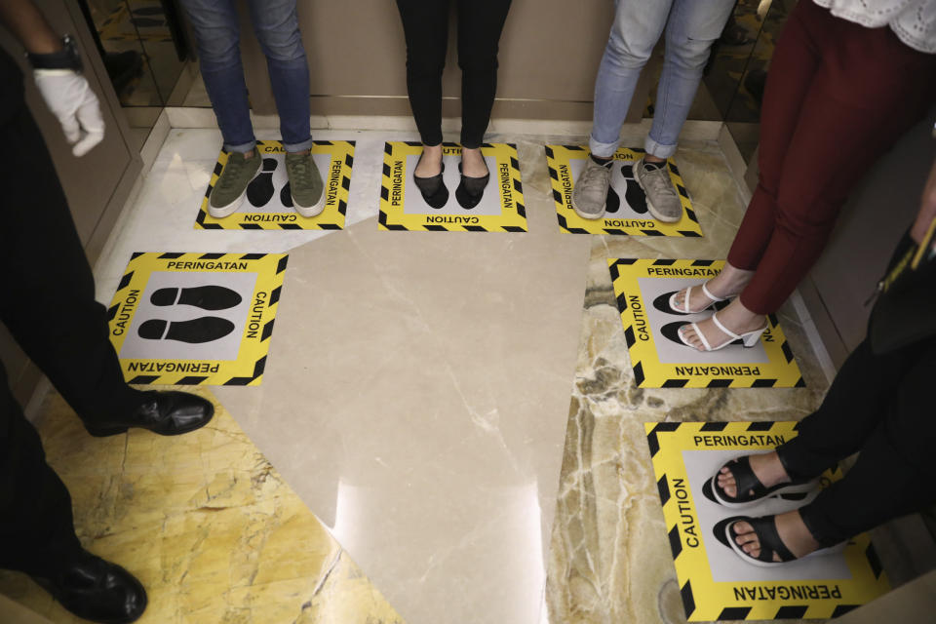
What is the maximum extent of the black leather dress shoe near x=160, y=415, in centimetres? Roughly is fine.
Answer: 27 cm
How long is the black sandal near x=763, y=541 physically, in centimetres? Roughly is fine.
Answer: 25 cm
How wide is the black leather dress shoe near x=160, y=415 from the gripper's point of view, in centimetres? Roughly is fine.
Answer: 9 cm
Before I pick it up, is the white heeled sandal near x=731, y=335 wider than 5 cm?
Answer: Yes
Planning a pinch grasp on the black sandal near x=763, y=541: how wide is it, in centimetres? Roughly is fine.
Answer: 10 cm
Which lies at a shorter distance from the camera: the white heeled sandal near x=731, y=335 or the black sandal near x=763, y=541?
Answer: The black sandal
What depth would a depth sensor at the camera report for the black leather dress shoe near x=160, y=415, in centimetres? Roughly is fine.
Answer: 149 cm
